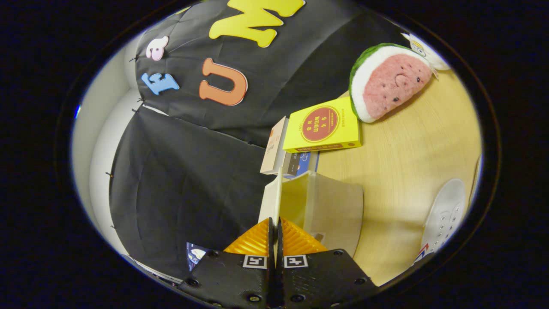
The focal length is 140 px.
The picture puts the yellow book near (325, 125) at a depth of 396 mm.
Looking through the camera, the storage box near (333, 206) is about 207 mm away.
Measured from the camera, pixel (200, 221) is 822 mm away.
The estimated depth of pixel (295, 74) from the camera is 512 mm.
Pixel (283, 78) is at a depth of 544 mm.
